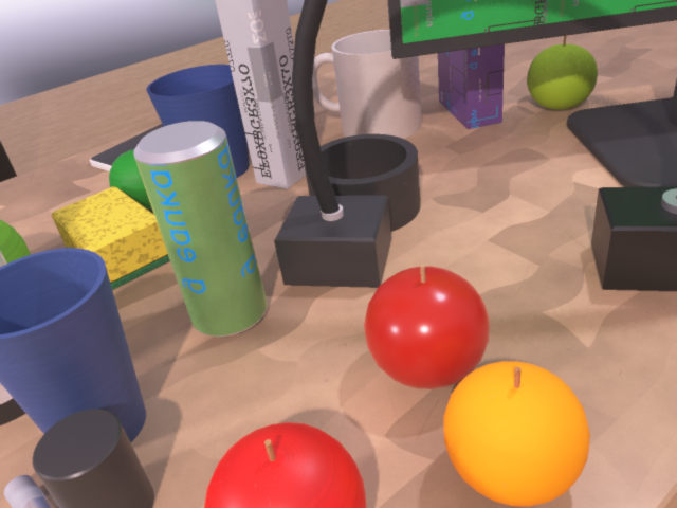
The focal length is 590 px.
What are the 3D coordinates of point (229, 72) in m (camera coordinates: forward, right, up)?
(0.592, -0.109, 0.181)

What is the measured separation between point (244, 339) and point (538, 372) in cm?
19.8

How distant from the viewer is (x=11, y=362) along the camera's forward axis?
26.8 centimetres

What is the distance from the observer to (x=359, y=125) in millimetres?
618

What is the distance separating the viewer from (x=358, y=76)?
587 mm

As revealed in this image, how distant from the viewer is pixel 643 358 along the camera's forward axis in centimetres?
33.6

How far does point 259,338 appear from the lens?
0.391m

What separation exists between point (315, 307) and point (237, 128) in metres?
0.238

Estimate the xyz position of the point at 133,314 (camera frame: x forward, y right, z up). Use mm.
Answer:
(429, -148, -44)

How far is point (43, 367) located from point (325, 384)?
5.93 inches

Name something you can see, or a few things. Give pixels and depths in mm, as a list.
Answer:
- cylinder (91, 464): 256 mm
- sponge (114, 234): 448 mm
- can (203, 225): 344 mm
- cup (68, 344): 274 mm

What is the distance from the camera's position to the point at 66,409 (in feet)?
0.962

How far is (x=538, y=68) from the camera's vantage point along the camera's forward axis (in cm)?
60.8

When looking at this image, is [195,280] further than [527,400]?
Yes

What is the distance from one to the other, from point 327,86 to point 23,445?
588mm

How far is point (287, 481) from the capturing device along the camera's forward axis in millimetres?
227

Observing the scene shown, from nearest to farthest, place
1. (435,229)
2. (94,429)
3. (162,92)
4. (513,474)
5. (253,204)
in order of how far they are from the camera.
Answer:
(513,474), (94,429), (435,229), (253,204), (162,92)

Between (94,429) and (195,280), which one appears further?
(195,280)
